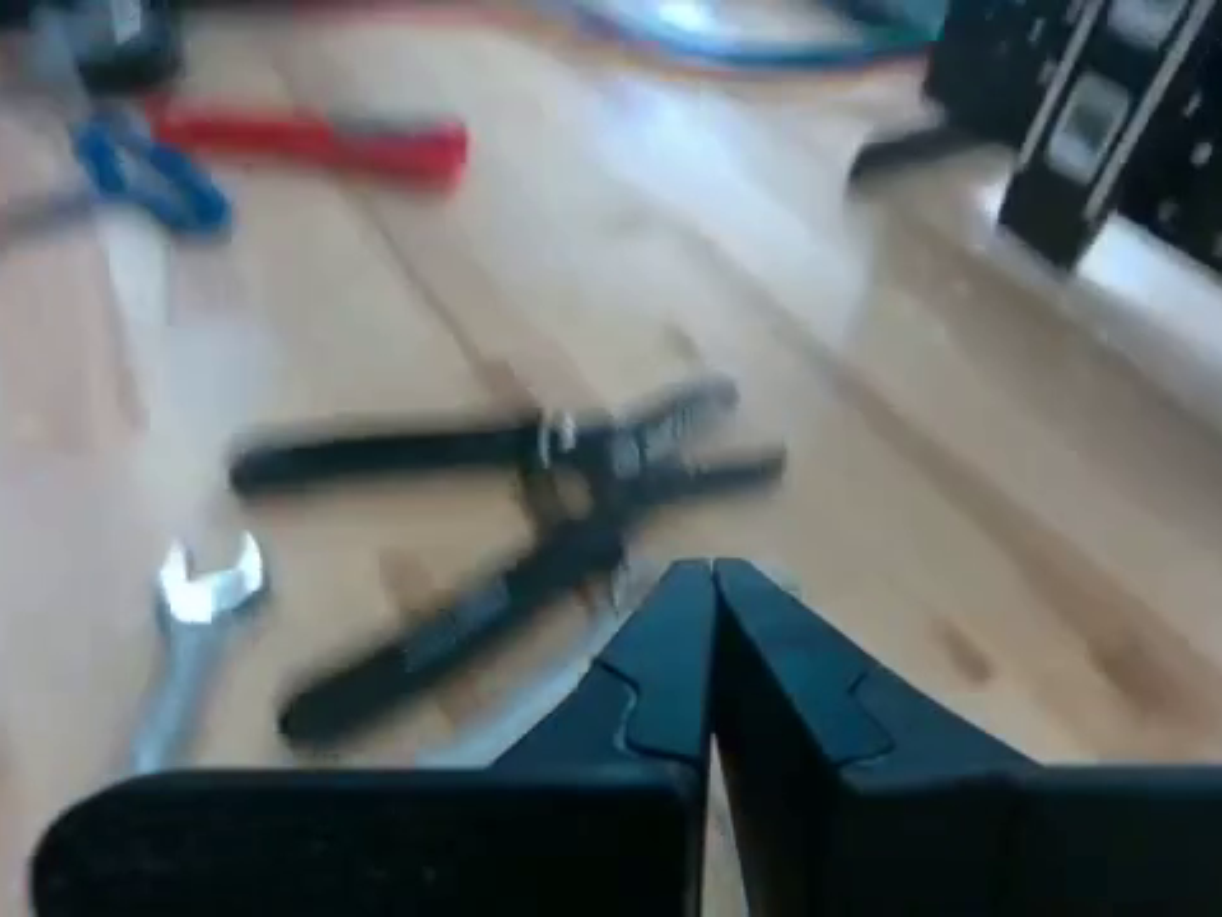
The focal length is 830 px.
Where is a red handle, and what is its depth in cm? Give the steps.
Location: (413, 151)
Opposite edges: (154, 135), (467, 155)
Span in the image = √((467 - 154)² + (155 - 135)²) = 314 px
True span ≈ 13.8 cm
Distance = focal length × true span / span in the image = 830 × 13.8 / 314 = 36.5 cm
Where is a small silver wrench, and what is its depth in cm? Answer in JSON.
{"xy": [204, 602], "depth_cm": 21.3}
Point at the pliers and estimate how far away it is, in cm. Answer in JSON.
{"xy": [604, 449], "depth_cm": 25.2}
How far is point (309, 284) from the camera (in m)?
0.308
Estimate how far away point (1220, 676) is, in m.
0.224
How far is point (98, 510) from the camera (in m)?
0.231
